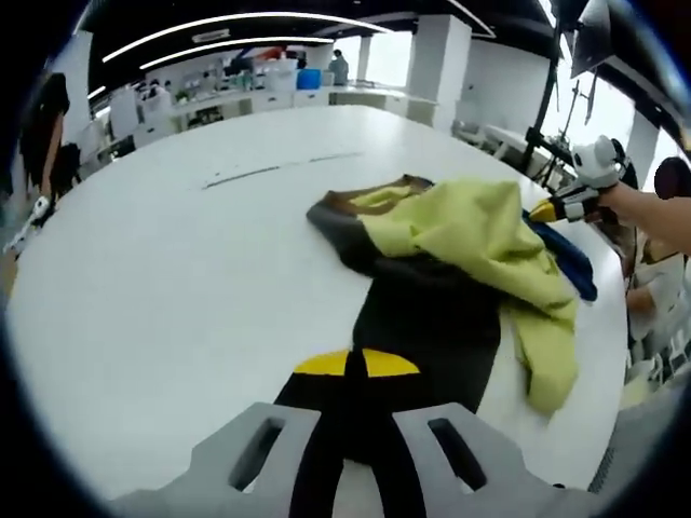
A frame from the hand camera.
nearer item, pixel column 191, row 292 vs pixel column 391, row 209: Pixel column 191, row 292
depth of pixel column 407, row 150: 448 millimetres
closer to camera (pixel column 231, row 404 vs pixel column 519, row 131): Pixel column 231, row 404
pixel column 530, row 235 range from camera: 167 millimetres
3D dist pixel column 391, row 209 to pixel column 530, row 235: 147 millimetres
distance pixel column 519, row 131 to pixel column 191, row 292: 4563 millimetres
